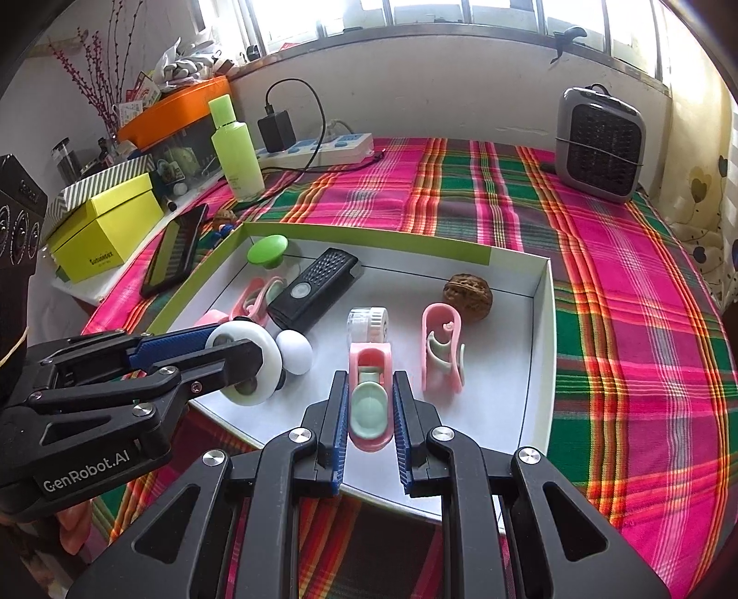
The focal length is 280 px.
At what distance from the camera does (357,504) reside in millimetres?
112

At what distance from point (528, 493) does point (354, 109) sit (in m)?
0.612

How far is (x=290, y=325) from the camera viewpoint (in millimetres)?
161

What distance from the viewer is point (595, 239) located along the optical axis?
0.198 m

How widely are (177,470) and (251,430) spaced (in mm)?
65

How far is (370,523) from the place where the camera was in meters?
0.105

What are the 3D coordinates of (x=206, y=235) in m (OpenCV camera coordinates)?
(-0.201, -0.093, 0.308)

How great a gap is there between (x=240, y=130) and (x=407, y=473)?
15.17 inches

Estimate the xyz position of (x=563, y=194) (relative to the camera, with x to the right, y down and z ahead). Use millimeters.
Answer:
(230, -134, 253)

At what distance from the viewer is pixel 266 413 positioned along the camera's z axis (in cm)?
14.9

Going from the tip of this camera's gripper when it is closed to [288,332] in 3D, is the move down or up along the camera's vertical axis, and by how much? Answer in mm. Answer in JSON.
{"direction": "up", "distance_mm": 24}

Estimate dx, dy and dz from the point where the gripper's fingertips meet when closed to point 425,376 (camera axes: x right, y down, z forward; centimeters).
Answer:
(2.8, -0.3, 0.9)

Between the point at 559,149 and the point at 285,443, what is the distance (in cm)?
38.1

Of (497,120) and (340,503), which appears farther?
(497,120)

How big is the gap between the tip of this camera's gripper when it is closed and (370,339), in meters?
0.026

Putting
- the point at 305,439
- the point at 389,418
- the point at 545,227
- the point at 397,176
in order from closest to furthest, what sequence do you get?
1. the point at 305,439
2. the point at 389,418
3. the point at 545,227
4. the point at 397,176

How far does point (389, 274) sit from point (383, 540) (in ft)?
0.550

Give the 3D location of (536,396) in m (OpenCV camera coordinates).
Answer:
(0.082, 0.042, 0.115)

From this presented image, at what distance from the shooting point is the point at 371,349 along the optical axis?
0.390 feet

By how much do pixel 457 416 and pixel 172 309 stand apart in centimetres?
20.4

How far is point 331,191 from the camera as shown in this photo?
30.2 centimetres

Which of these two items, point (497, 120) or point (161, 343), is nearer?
point (161, 343)

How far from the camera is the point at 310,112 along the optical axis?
488 mm

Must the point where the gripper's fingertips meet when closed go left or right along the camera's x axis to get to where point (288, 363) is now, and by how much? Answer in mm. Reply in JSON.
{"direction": "left", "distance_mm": 44}

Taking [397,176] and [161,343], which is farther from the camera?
[397,176]

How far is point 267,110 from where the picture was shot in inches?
14.39

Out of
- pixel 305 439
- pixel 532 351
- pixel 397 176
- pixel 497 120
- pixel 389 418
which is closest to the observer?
pixel 305 439
